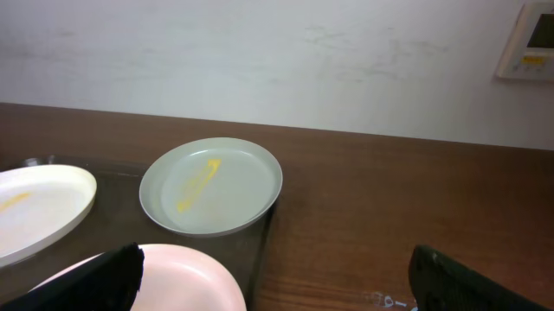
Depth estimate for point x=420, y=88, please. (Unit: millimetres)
Approximately 557 millimetres
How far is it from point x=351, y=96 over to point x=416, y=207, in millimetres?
Approximately 275 millimetres
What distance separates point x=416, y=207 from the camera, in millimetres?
Approximately 397 millimetres
